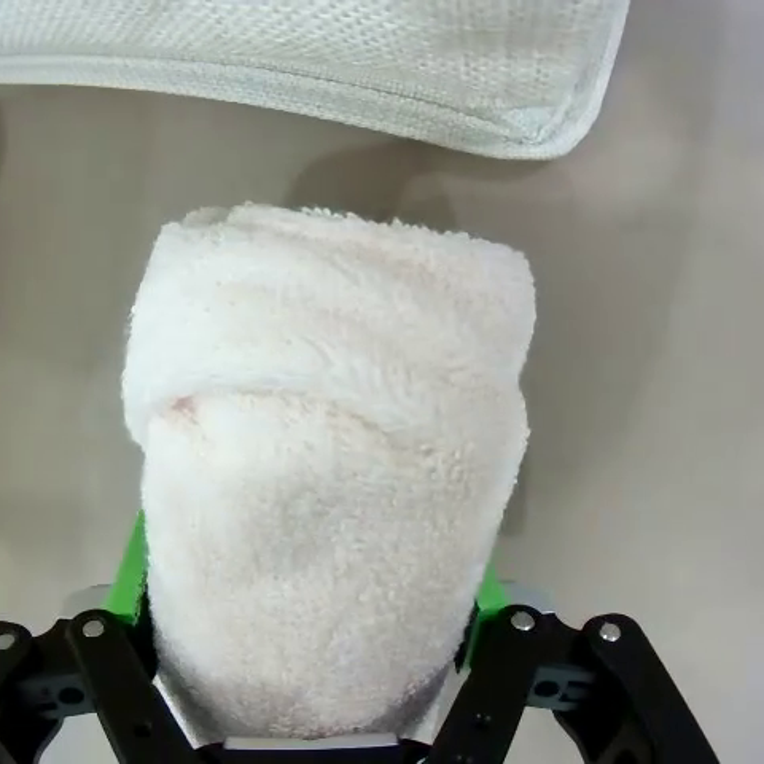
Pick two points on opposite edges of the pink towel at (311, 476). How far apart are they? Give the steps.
Physical size ≈ 6.0 cm
Opposite edges: (143, 467), (512, 487)
Size in pixels = sqrt((512 - 143)^2 + (487 - 467)^2) = 370 px
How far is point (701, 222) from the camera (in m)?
0.12
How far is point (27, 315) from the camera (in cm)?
16.7
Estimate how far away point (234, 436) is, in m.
0.08
